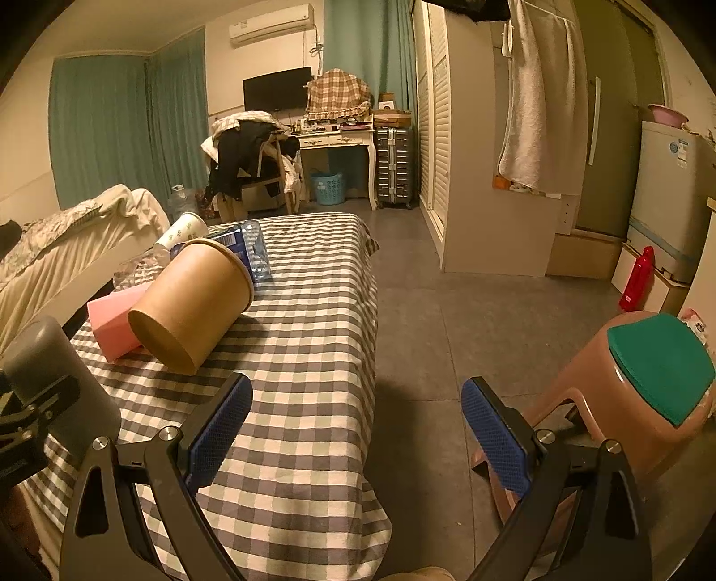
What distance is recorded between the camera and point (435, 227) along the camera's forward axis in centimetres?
160.4

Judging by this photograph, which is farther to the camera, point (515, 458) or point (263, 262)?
point (263, 262)

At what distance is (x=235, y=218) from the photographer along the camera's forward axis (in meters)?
1.913

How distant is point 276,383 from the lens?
188 mm

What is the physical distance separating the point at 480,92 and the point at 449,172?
1.363 feet

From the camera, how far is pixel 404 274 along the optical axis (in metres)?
1.362

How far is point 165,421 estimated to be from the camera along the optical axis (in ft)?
0.499

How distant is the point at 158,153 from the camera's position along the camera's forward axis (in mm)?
2515

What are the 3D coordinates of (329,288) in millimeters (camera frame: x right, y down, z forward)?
(-30, -12, 290)

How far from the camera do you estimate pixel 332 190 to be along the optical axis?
2.421m

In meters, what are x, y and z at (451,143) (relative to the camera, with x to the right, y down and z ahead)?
(0.394, -0.663, 0.990)

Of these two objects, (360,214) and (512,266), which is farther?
(360,214)

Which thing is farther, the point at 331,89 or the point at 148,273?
the point at 331,89

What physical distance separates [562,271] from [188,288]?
5.516 ft

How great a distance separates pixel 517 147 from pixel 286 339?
48.99 inches

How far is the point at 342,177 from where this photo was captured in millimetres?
2401

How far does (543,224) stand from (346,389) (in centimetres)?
139.2
